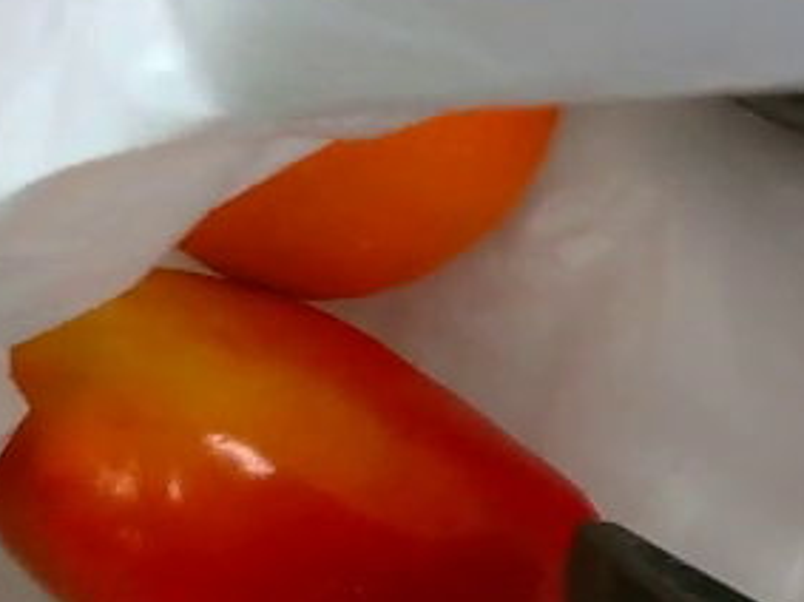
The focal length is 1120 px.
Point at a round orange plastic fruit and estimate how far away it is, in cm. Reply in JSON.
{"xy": [367, 217], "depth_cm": 16.7}
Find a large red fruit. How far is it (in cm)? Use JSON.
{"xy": [265, 509], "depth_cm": 15.1}
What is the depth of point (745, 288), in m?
0.188
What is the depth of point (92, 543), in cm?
15.7
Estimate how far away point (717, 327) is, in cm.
18.8
